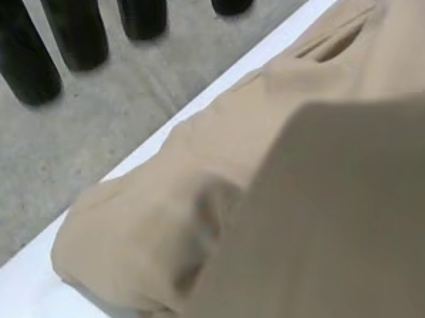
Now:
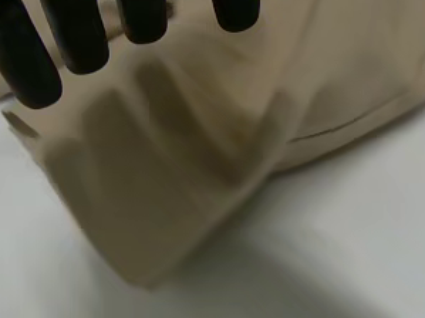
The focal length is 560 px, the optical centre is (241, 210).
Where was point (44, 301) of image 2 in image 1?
out of view
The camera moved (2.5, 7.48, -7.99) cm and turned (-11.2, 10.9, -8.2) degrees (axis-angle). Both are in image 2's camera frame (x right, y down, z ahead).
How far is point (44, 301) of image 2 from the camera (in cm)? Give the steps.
Match in image 1: out of view, so can't triangulate
Depth ~ 24.5 cm
